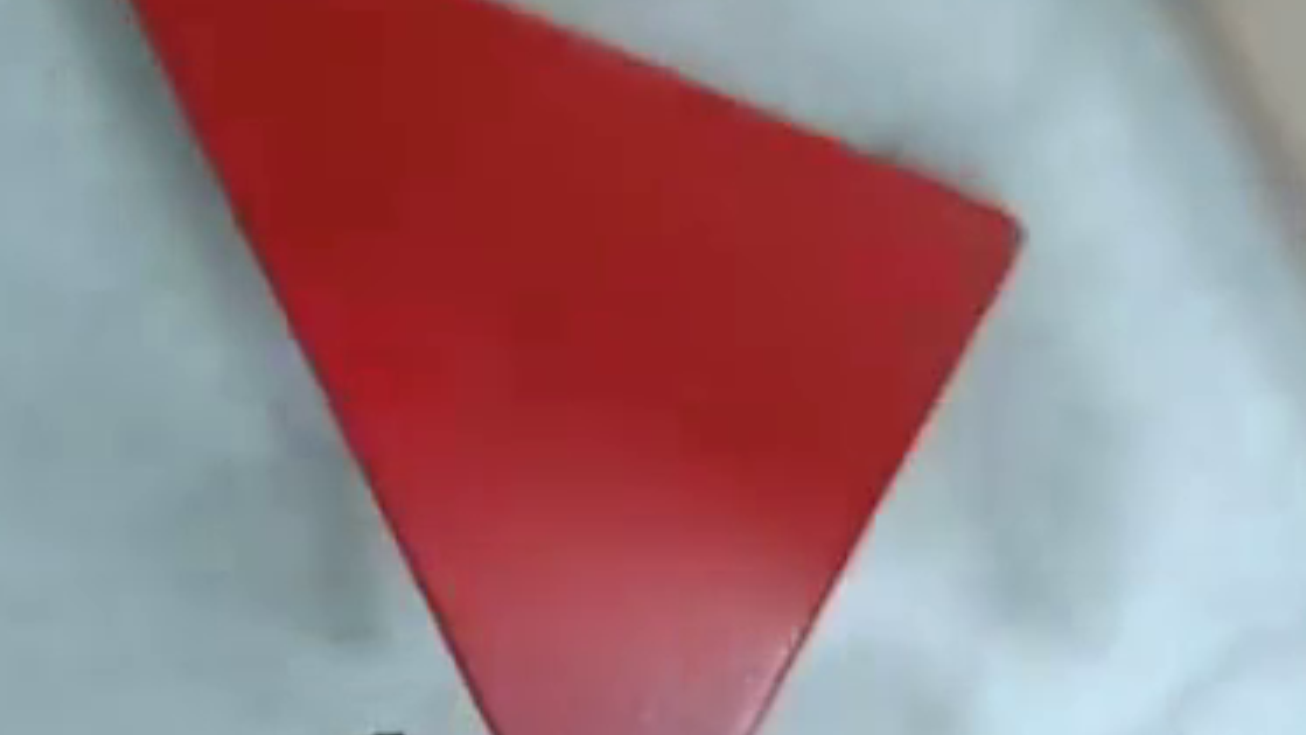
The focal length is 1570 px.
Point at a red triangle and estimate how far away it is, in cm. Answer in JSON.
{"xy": [561, 327], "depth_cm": 11.6}
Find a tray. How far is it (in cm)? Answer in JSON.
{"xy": [1297, 47], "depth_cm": 10.9}
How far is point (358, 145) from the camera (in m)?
0.111
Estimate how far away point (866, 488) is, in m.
0.119
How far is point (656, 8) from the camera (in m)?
0.112
